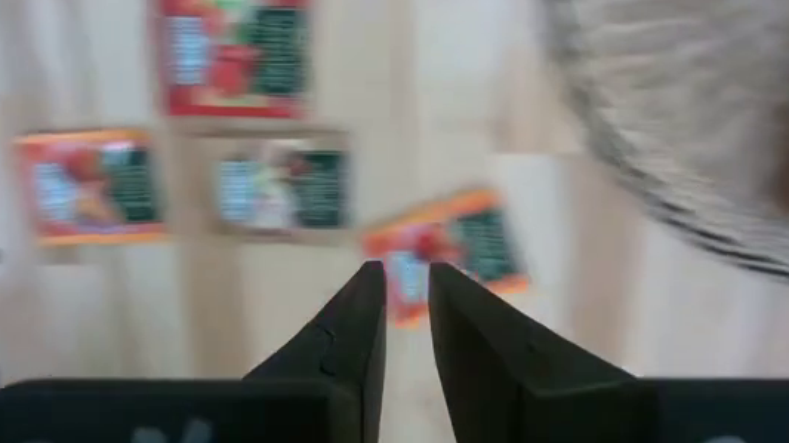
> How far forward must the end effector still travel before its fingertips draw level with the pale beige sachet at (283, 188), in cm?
15.2 cm.
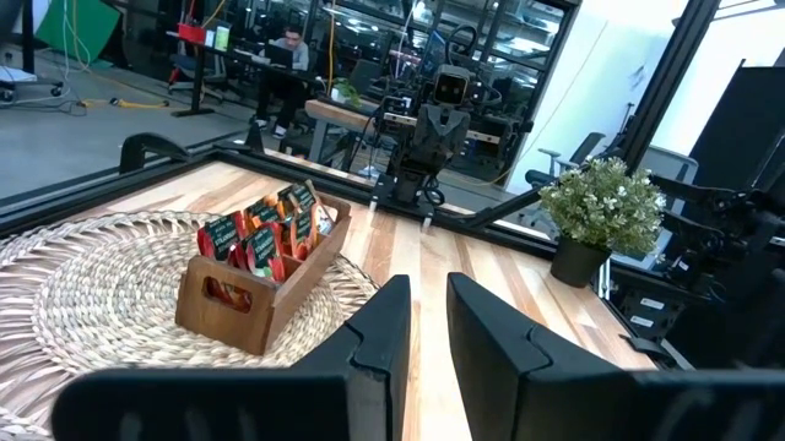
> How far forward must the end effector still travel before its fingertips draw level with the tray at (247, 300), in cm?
17.8 cm.
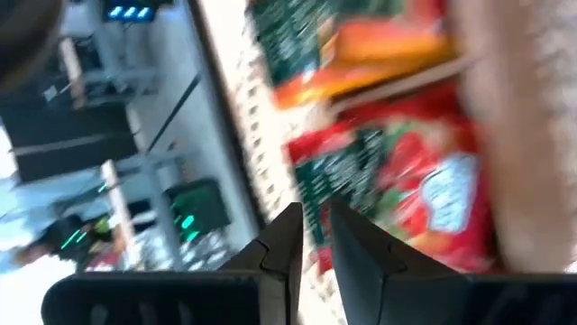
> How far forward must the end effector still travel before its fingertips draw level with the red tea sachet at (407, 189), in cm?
1.1 cm.
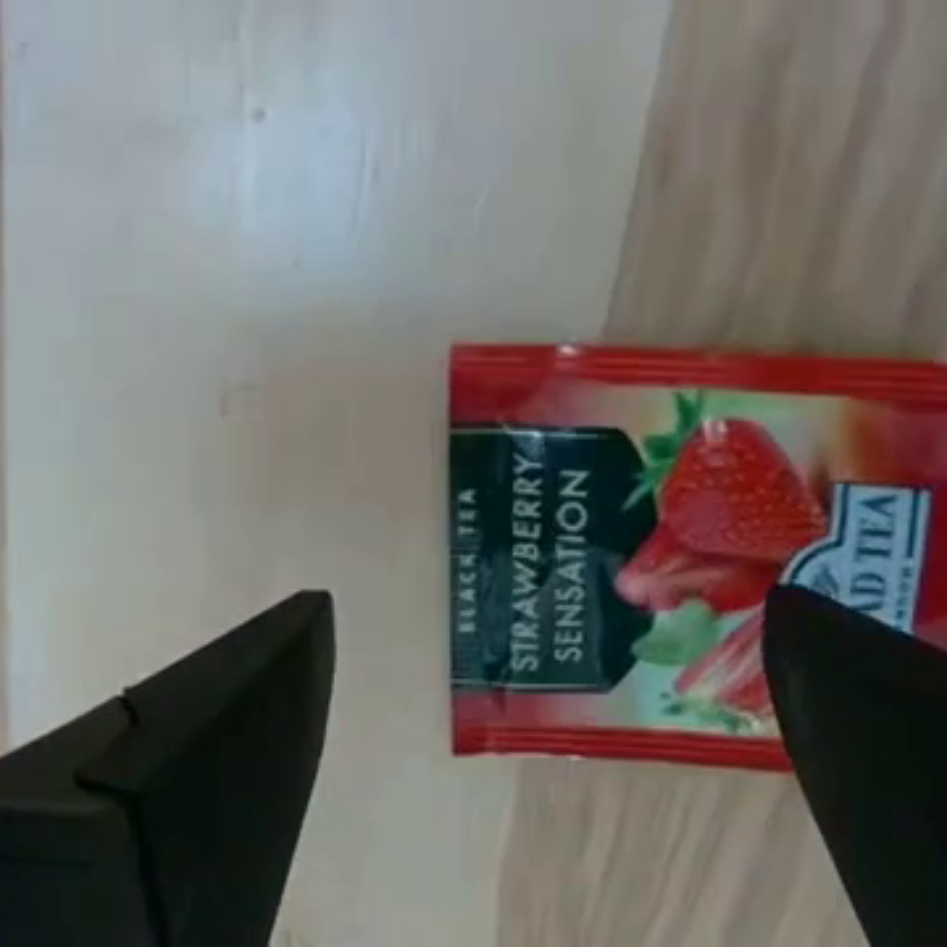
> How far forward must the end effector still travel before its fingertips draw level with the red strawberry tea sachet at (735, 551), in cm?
1.7 cm.
